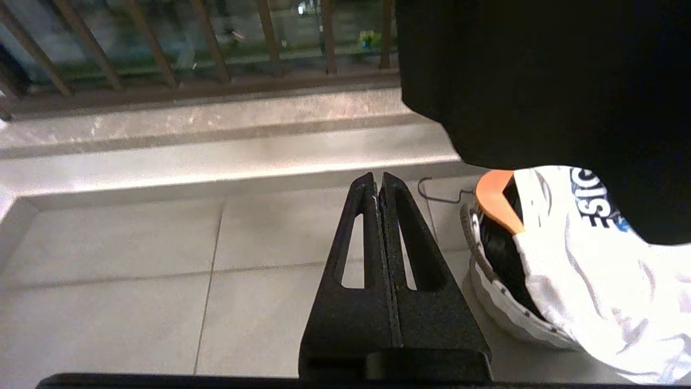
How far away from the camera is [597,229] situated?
553mm

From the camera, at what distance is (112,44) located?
2.531 ft

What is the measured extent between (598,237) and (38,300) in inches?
48.28

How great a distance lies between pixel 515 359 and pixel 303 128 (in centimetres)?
69.0

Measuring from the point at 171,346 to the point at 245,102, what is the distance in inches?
23.34

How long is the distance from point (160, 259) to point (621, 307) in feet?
3.201

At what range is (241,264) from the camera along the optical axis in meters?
0.907

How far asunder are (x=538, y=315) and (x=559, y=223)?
15.7 cm

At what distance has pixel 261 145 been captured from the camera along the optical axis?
892 mm

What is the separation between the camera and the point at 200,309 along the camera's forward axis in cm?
84.2

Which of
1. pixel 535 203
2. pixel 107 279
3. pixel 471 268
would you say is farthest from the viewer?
pixel 107 279

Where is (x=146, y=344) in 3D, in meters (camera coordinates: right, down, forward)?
(-0.461, 0.337, 0.798)

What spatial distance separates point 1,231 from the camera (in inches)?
36.73

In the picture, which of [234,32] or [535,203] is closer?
[535,203]

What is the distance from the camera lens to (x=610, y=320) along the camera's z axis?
0.481 meters

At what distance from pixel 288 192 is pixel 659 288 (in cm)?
83.1

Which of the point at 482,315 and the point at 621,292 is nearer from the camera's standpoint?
the point at 621,292

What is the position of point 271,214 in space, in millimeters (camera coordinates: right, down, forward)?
(-213, 47, 994)

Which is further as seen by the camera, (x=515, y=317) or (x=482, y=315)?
(x=482, y=315)

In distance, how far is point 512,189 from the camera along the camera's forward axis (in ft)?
2.093

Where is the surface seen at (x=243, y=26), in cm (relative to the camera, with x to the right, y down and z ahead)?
(-22.7, -37.1, 76.4)

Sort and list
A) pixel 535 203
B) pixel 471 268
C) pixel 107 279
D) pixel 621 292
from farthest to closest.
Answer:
pixel 107 279, pixel 471 268, pixel 535 203, pixel 621 292

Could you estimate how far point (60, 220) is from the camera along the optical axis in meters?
1.012
